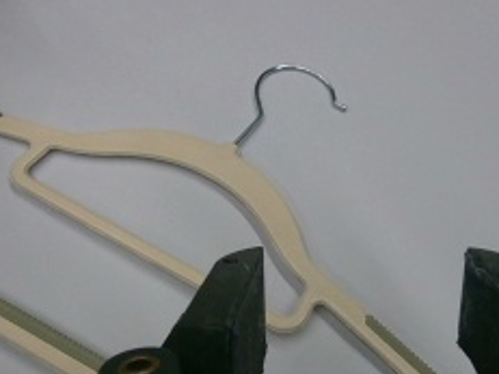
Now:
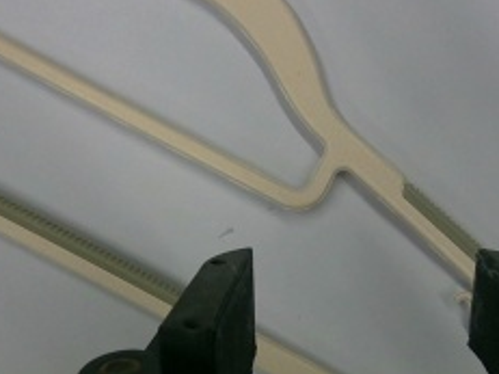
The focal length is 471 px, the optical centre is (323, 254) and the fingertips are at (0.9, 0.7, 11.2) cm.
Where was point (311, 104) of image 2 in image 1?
[296, 255]
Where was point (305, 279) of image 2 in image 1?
out of view
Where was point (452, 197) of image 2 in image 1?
[402, 328]
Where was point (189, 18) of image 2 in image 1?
[206, 195]
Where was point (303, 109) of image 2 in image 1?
[290, 258]
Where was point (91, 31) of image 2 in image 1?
[131, 197]
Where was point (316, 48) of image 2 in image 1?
[297, 219]
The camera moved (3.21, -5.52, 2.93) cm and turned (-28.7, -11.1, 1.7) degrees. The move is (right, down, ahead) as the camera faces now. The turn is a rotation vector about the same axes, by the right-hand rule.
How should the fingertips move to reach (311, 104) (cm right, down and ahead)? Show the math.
Same point in image 1: (296, 255)
Lens distortion: small
With the camera's turn undone = (296, 255) rotated by (28.7, 11.1, -1.7) degrees = (389, -5)
Parallax in y = -5 - 104 = -109 px
Pixels from centre = -5 - 254 = -259 px
Depth = (focal length × move down - pixels from centre × move ahead) / parallax = (471 × (-5.52) - (-259) × 2.93) / (-109) = (-2599.92 - (-758.87)) / (-109) = -1841.05 / (-109) = 16.9 cm
Right of the camera = (x - centre x) × depth / focal length = (311 - 323) × 16.9 / 471 = -0.4 cm
Down from the camera = (y - centre y) × depth / focal length = (104 - 254) × 16.9 / 471 = -5.4 cm
Offset = (right, down, depth) - fingertips = (-0.4, -5.4, 16.9) - (0.9, 0.7, 11.2) = (-1.3, -6.1, 5.7) cm
If I closed now, would that point be between the fingertips? no
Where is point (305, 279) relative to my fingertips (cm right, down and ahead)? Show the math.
Same point in image 1: out of view, so can't triangulate
Estimated depth ≈ 17.7 cm
Right of the camera = (x - centre x) × depth / focal length = (305 - 323) × 17.7 / 471 = -0.7 cm
Down from the camera = (y - centre y) × depth / focal length = (279 - 254) × 17.7 / 471 = 0.9 cm
Offset = (right, down, depth) - fingertips = (-0.7, 0.9, 17.7) - (0.9, 0.7, 11.2) = (-1.6, 0.2, 6.5) cm
If I closed now, would that point be between the fingertips? no
